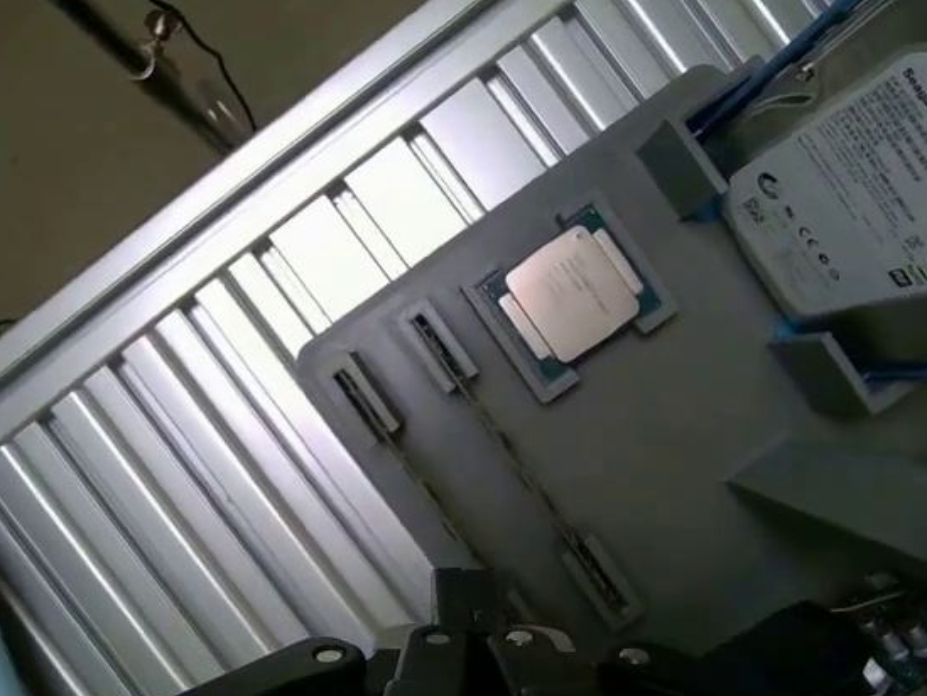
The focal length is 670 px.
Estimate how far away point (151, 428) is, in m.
0.285
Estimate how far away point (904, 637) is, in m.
0.203
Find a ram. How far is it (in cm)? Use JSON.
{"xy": [515, 470], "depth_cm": 27.0}
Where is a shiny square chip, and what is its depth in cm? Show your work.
Location: (574, 299)
Edges: (518, 331), (613, 266)
Apparent size = √((613 - 518)² + (331 - 266)²) = 115 px
Real size ≈ 4.3 cm
Distance from the camera = focal length × real size / apparent size = 670 × 4.3 / 115 = 25.1 cm
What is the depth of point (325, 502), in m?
0.283
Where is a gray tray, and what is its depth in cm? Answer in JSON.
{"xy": [667, 441], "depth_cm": 26.7}
